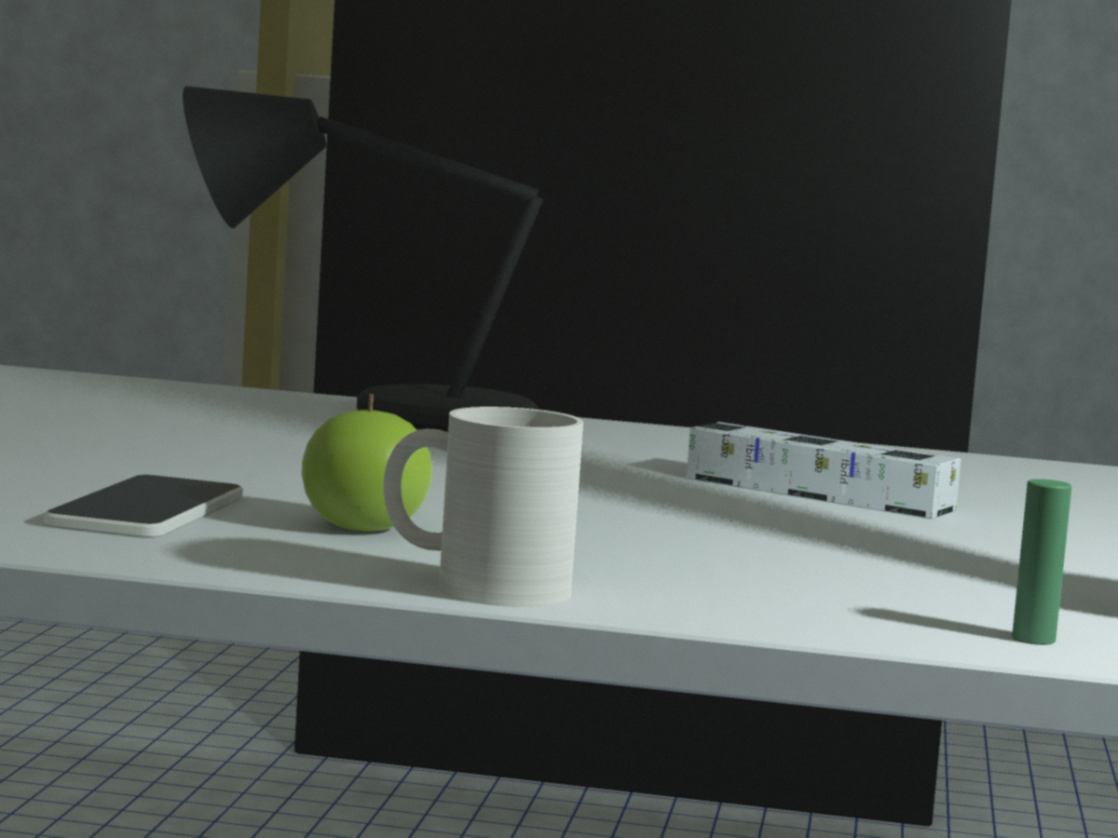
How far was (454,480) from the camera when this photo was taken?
46.54 inches

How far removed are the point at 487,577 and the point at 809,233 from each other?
1.635 meters

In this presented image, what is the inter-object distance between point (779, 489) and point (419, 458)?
1.118ft

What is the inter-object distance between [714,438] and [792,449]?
6.1cm

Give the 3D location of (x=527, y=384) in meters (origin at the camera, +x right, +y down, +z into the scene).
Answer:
(-0.039, -0.044, 2.822)

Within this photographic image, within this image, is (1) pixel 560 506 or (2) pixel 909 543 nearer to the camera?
(1) pixel 560 506

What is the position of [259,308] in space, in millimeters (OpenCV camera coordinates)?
(-457, -169, 3446)

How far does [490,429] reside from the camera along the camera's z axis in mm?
1164

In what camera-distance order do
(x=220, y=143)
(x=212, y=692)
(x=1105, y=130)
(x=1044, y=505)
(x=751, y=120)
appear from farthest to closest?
(x=1105, y=130) → (x=212, y=692) → (x=751, y=120) → (x=220, y=143) → (x=1044, y=505)

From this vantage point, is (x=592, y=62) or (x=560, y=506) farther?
(x=592, y=62)

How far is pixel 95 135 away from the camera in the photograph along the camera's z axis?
14.282 ft

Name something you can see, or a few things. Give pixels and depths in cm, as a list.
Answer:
- mug [499, 504]: 116.7 cm
- phone [143, 506]: 133.1 cm

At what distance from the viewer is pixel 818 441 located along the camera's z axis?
5.171 feet

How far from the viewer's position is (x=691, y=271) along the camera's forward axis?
277.1 cm

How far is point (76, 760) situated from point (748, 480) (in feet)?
4.983

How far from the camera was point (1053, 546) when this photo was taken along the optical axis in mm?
1163

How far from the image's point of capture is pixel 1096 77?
4.398 meters

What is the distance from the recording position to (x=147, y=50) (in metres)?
4.333
